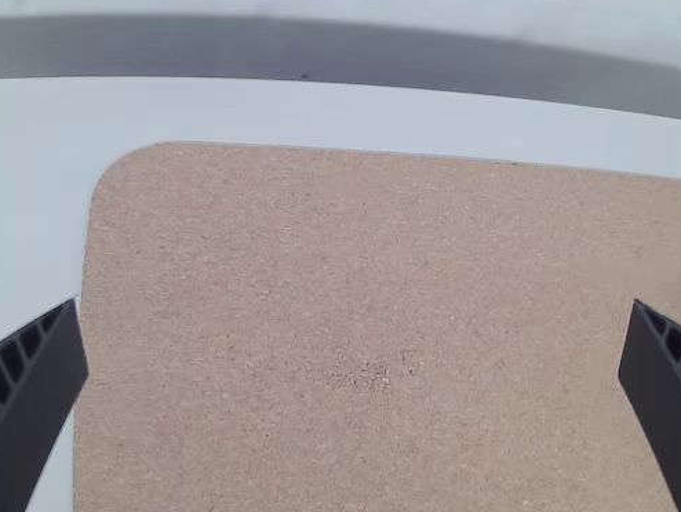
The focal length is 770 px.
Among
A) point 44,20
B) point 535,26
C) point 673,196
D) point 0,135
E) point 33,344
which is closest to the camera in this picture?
point 33,344

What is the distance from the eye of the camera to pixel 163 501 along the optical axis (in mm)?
287

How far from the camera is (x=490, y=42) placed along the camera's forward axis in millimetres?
742

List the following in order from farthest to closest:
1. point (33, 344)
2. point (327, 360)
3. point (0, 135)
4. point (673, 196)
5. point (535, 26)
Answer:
point (535, 26) > point (673, 196) > point (0, 135) > point (327, 360) > point (33, 344)

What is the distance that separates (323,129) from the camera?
390mm

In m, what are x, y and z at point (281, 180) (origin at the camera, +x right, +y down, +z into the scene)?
(-0.029, -0.037, 0.369)

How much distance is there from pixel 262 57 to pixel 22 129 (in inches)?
16.49

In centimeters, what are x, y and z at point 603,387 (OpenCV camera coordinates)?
(12.7, 6.4, 34.6)

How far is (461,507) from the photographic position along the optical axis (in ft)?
1.007

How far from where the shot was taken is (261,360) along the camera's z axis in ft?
1.062

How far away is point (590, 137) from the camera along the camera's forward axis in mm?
424

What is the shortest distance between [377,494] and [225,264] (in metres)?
0.123

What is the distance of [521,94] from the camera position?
32.09 inches

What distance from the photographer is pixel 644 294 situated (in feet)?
1.237

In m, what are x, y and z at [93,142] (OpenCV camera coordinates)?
(-0.124, -0.056, 0.361)

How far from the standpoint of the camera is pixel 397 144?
1.292 feet

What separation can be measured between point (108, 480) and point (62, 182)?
5.78 inches

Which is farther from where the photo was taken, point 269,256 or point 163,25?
point 163,25

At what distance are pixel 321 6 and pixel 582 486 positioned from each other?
0.521 metres

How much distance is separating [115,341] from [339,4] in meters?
0.474

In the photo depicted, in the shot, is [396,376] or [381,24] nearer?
[396,376]

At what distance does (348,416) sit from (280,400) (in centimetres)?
2.9

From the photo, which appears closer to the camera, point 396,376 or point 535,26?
point 396,376
